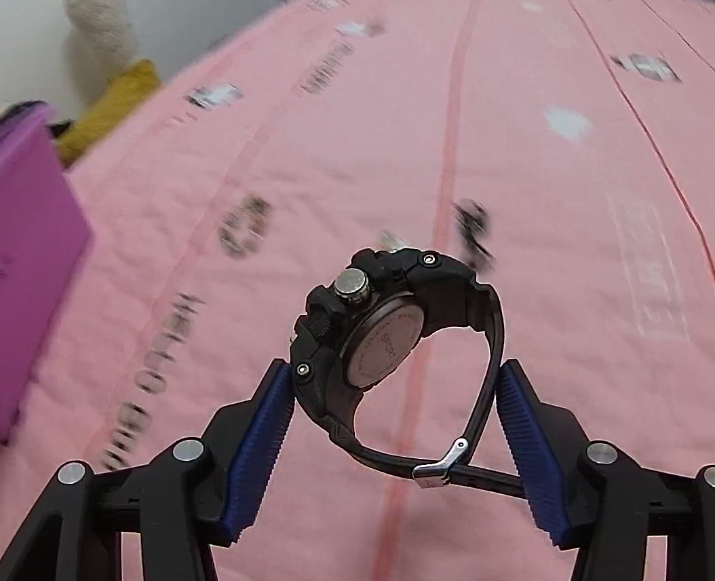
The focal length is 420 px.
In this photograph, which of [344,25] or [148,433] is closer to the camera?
[148,433]

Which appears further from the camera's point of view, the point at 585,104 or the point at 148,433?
the point at 585,104

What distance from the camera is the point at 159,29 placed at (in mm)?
1833

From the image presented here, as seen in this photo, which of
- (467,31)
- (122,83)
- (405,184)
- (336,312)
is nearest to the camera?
(336,312)

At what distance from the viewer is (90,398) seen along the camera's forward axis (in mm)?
311

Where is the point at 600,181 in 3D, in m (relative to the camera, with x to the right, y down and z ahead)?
(0.240, -0.108, 0.353)

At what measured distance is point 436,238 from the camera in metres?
0.348

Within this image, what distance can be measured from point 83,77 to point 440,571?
2.185m

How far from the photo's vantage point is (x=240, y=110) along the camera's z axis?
23.38 inches

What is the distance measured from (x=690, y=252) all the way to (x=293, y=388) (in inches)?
13.88

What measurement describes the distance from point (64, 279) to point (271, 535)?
37.8 centimetres

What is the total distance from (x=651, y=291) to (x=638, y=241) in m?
0.055

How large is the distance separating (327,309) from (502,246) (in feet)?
0.833

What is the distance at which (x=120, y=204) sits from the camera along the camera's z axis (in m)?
0.494

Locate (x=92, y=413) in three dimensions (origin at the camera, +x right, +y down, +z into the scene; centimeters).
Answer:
(-23.3, 10.8, 29.9)

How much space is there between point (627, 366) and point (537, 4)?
94.8 cm

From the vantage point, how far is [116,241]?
1.467ft

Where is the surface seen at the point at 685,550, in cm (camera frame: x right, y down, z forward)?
(5.9, 5.0, 4.7)

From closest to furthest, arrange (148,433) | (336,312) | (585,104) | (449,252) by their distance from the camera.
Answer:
(336,312) → (148,433) → (449,252) → (585,104)

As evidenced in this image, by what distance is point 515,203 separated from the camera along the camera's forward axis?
1.168ft

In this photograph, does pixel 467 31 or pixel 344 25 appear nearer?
pixel 467 31

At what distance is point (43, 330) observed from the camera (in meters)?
0.361

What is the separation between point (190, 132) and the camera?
58.0cm
